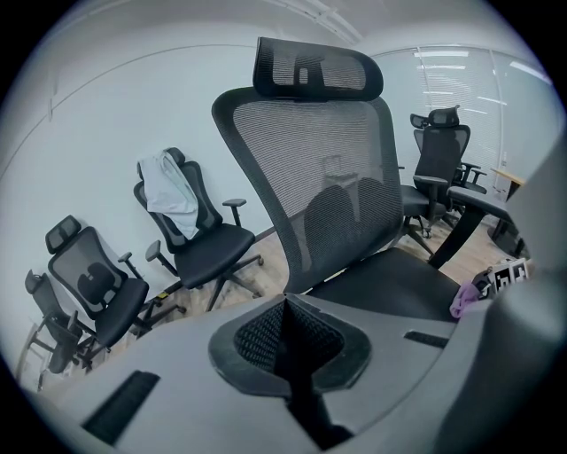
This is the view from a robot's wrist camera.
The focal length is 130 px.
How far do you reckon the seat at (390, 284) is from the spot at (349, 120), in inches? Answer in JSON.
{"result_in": 19.8}

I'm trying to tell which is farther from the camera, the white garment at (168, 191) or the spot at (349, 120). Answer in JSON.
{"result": "white garment at (168, 191)"}

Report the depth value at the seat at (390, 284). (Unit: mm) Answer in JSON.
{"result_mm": 352}

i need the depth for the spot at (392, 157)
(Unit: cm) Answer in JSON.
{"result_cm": 32.0}

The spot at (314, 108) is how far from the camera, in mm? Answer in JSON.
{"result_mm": 248}

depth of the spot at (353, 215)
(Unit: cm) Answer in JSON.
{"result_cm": 33.1}

